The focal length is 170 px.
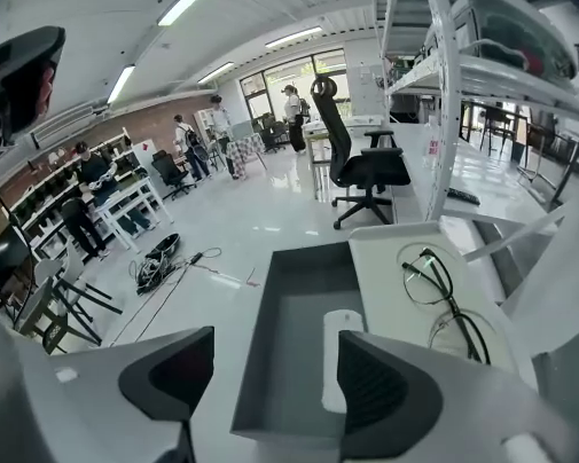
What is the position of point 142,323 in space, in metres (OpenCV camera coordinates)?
(-1.184, 0.730, 1.002)

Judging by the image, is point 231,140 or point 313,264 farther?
point 231,140

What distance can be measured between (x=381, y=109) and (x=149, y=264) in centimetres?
547.8

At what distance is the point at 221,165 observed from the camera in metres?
4.959

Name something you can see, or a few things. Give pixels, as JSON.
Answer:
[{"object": "grey box", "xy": [282, 327]}]

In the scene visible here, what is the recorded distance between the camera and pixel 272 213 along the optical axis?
1934 millimetres

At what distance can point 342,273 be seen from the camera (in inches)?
10.68

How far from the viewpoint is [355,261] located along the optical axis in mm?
213

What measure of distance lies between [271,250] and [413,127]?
6.159ft

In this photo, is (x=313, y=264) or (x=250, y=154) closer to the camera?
(x=313, y=264)

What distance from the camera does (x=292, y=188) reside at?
238.4 cm

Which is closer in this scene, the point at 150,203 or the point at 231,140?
the point at 231,140

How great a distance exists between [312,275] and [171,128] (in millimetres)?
5922

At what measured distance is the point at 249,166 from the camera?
13.332ft

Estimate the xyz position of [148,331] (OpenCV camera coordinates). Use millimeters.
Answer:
(-1067, 747, 940)

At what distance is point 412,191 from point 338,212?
733 millimetres

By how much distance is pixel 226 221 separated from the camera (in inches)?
80.05

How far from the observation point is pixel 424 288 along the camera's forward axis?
0.158 m
